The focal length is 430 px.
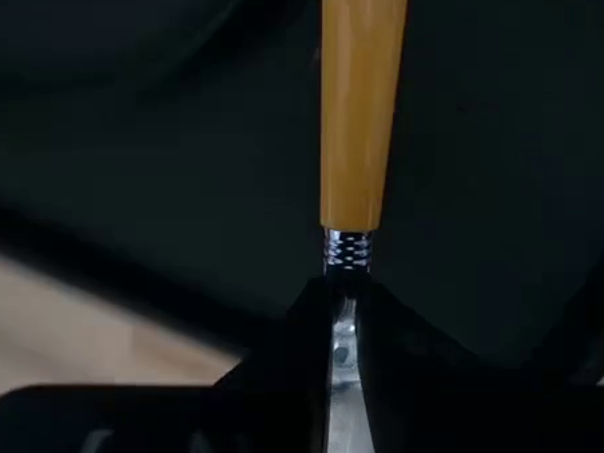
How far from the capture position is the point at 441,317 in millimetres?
221

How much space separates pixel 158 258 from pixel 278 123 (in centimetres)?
10.0

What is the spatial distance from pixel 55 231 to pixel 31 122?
6.0cm

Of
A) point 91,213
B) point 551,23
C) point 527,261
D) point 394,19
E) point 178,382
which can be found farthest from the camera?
point 178,382

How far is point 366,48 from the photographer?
7.9 centimetres

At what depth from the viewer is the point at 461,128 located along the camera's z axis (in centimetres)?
18.8

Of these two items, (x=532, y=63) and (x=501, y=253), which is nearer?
(x=532, y=63)

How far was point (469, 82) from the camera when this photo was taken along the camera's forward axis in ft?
0.594

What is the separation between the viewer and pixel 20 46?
0.667 ft

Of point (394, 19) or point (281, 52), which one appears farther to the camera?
point (281, 52)

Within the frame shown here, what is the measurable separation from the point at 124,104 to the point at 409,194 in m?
0.143

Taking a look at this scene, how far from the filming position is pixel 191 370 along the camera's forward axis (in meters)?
0.259

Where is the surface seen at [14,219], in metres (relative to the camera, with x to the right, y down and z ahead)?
(-0.161, -0.004, 0.243)

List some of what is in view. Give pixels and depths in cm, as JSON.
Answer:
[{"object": "yellow-orange handle", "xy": [357, 104], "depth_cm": 8.3}]

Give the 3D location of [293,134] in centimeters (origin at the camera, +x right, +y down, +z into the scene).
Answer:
(-0.4, -4.3, 20.1)

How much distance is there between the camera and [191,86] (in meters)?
0.201

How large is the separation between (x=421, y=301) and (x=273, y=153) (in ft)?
0.346

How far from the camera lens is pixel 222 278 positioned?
0.767 ft
